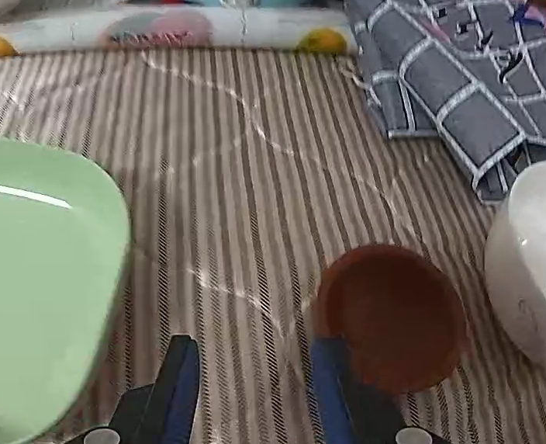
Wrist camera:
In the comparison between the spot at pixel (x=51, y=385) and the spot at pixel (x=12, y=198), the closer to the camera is the spot at pixel (x=51, y=385).
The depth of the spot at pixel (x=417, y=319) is 211 millimeters.
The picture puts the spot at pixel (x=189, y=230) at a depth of 241 millimeters.
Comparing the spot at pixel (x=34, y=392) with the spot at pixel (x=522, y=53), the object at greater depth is the spot at pixel (x=522, y=53).
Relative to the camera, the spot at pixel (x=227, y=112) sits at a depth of 296 millimeters.
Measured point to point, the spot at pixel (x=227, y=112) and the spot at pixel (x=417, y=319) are 171 millimeters apart.
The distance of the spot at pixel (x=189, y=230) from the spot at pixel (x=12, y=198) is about 93 millimeters.
